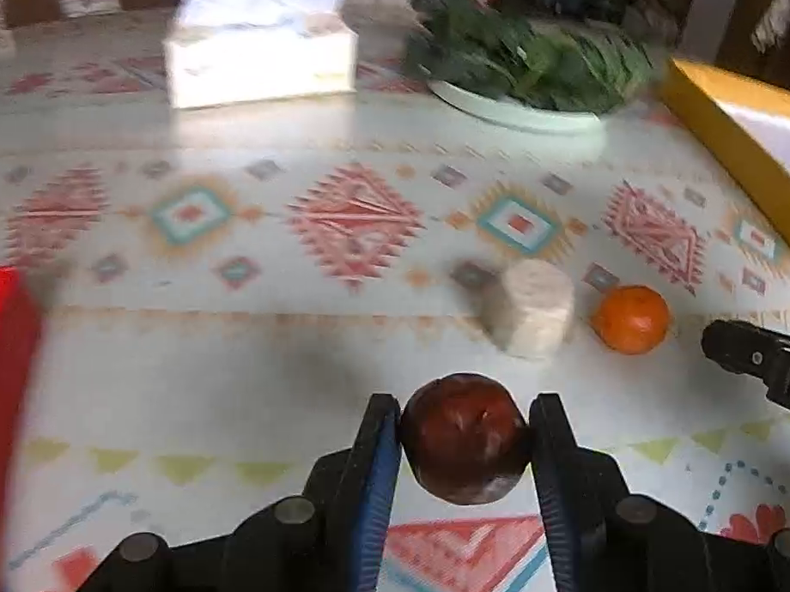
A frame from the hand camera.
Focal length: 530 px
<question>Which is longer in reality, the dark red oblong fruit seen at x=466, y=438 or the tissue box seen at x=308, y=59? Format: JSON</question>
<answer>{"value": "tissue box"}</answer>
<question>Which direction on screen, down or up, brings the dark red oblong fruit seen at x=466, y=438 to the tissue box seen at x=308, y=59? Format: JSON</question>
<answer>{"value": "up"}</answer>
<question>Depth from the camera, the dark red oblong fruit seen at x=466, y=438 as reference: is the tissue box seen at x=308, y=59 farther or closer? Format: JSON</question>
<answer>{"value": "farther"}</answer>
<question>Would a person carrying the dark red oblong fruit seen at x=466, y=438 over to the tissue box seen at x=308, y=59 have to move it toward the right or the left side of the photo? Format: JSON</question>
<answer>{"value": "left"}</answer>
